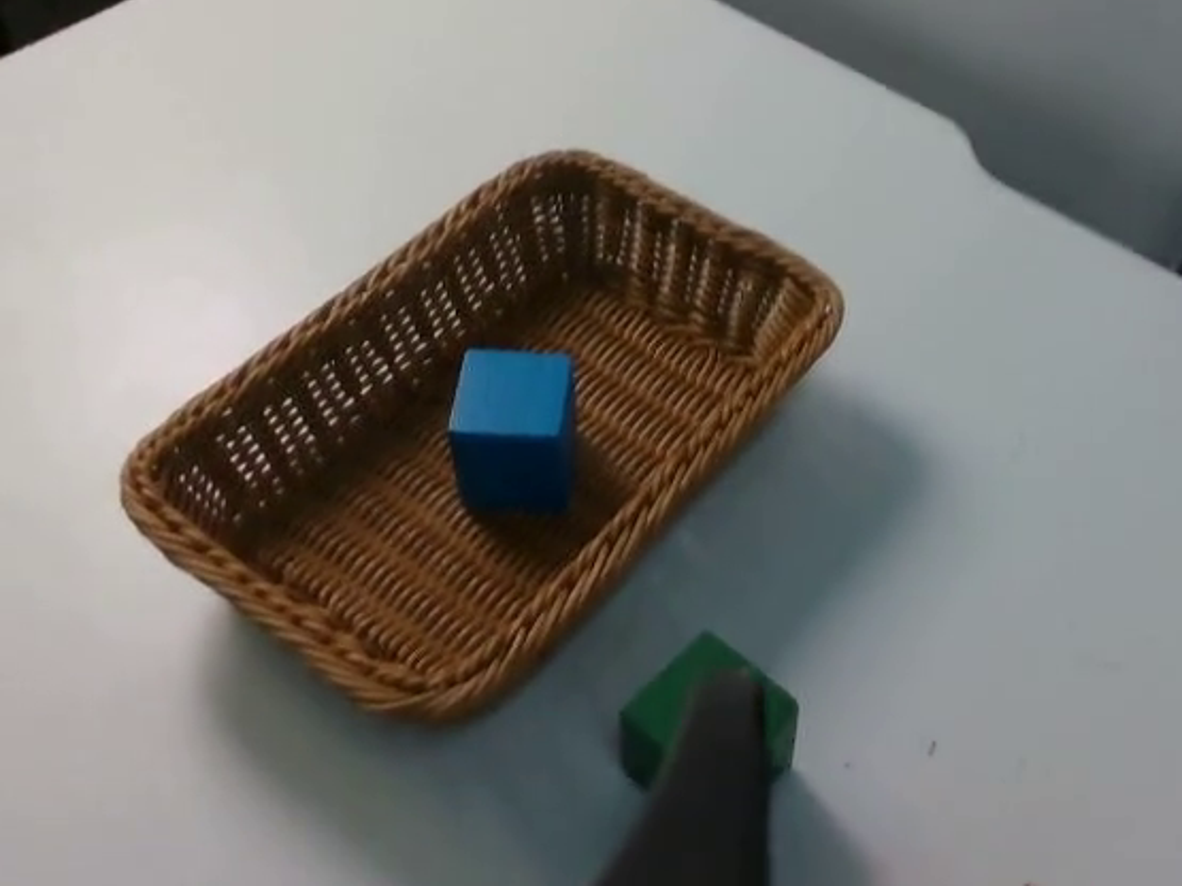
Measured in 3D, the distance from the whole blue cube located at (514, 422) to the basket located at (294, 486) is 12 cm.
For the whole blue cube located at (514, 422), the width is 5 cm.
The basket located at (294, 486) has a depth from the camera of 60 cm.
